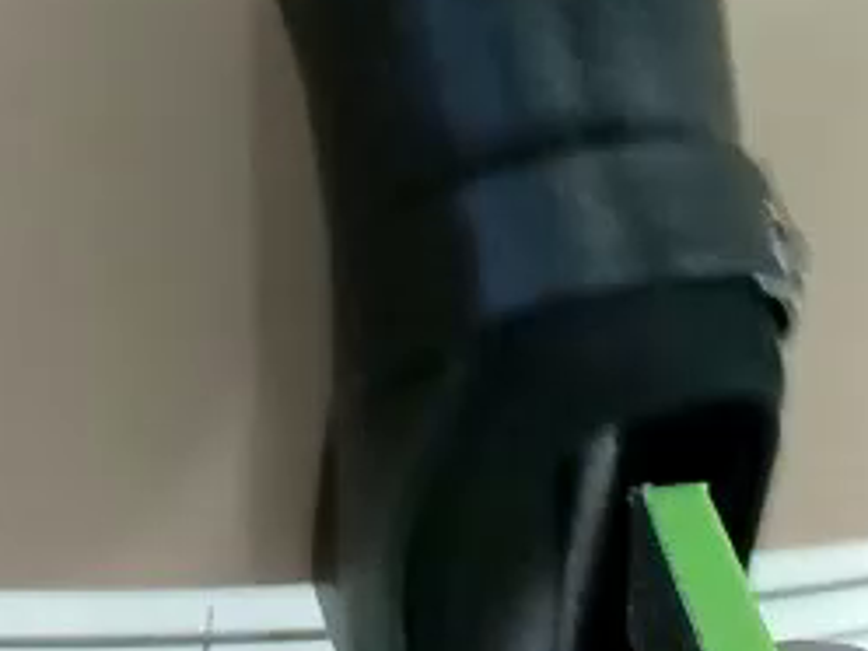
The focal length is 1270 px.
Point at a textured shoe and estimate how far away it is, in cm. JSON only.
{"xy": [554, 225], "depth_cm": 17.7}
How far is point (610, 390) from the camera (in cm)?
17.2
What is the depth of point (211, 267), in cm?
25.4
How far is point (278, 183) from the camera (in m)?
0.253
